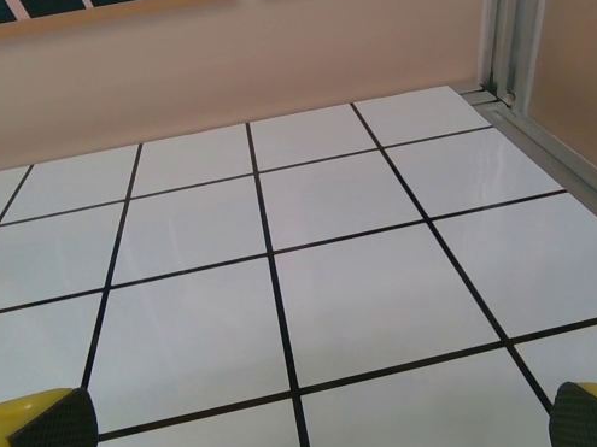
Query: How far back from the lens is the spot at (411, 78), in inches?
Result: 19.0 inches
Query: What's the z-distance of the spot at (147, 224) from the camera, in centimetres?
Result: 33.7 centimetres
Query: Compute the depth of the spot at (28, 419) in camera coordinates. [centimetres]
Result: 7.6 centimetres
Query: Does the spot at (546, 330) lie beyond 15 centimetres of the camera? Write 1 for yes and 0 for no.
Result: 1
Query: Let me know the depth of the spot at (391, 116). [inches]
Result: 16.7 inches
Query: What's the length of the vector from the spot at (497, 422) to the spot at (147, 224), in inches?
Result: 9.9 inches
